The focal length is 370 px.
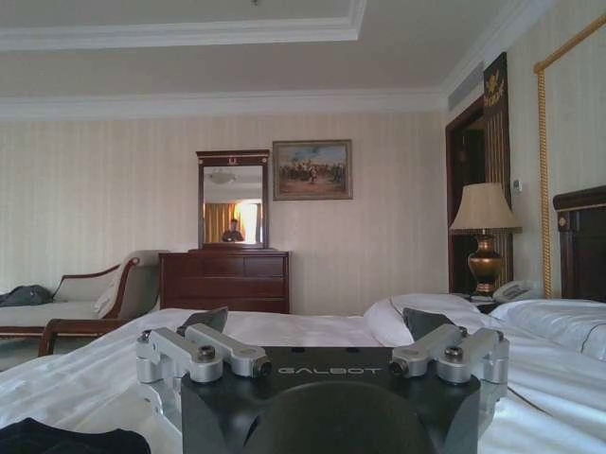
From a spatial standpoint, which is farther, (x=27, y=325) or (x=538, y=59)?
(x=27, y=325)

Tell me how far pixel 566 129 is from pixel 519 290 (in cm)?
90.1

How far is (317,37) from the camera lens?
278.5cm

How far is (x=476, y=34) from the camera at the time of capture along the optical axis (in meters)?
2.771

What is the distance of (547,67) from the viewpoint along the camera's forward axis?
2.096m

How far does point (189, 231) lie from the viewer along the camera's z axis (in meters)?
3.767

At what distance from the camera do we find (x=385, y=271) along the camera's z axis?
368.0cm

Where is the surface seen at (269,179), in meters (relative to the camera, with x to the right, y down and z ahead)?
(-0.297, -0.509, 3.745)

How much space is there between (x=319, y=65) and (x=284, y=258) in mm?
1713

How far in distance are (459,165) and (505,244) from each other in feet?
3.900

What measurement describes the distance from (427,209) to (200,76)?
251.2cm

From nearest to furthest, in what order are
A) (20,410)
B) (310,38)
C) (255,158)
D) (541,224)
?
(20,410) → (541,224) → (310,38) → (255,158)

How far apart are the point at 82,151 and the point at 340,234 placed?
2796 mm

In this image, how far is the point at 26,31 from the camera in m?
2.828

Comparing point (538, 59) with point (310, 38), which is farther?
point (310, 38)

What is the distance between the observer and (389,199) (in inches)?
146.07

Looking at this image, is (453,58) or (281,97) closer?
(453,58)

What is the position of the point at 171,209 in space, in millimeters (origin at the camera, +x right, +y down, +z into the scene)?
(-1297, -206, 3781)

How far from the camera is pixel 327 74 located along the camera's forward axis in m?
3.381

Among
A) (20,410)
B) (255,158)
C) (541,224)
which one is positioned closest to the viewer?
(20,410)

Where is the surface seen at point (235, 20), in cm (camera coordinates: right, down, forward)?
(-47.2, -155.8, 273.4)

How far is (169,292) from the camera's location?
3296 mm

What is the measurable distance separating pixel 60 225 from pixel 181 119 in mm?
1665
